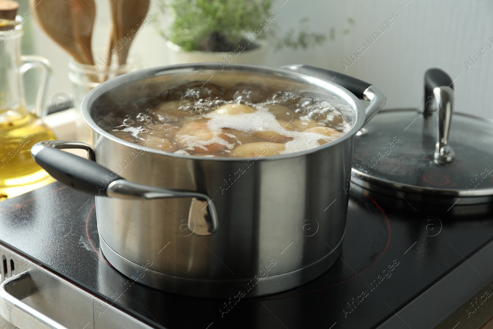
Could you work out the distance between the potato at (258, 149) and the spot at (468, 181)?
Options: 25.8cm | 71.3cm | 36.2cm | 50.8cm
25.8cm

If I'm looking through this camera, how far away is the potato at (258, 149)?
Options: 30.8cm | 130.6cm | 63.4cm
63.4cm

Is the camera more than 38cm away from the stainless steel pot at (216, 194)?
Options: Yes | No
Yes

